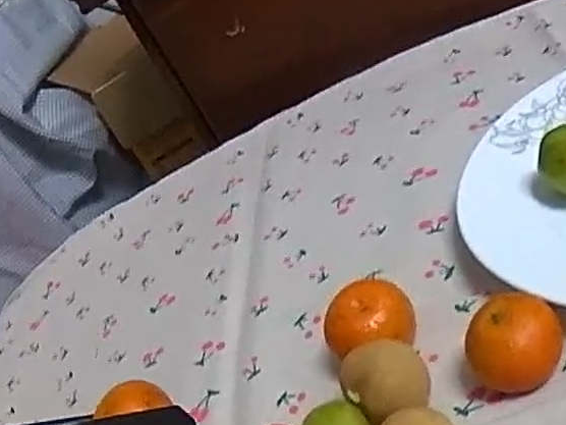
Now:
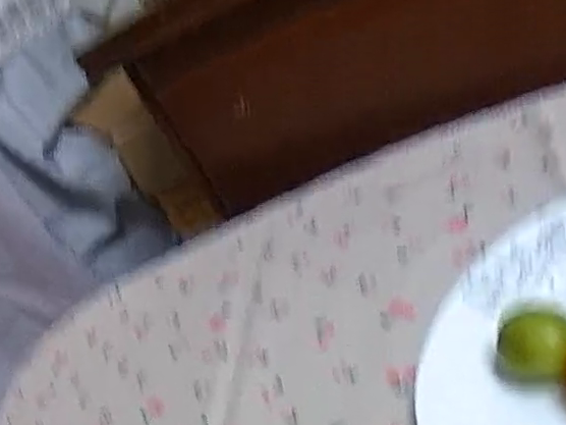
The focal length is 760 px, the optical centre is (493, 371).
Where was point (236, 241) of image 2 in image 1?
[236, 151]
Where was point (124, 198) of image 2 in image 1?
[103, 152]
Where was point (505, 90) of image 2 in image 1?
[496, 1]
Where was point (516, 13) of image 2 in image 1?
out of view
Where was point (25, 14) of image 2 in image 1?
out of view
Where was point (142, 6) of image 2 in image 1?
out of view
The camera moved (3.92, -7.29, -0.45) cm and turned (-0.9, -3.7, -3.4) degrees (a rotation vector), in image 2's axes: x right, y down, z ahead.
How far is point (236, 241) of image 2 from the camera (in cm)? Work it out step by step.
Match in image 1: (236, 151)
Lens distortion: too large to triangulate
Depth by eye: about 47.2 cm
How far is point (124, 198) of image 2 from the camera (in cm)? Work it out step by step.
Match in image 1: (103, 152)
Lens distortion: too large to triangulate
Depth by eye: about 67.9 cm
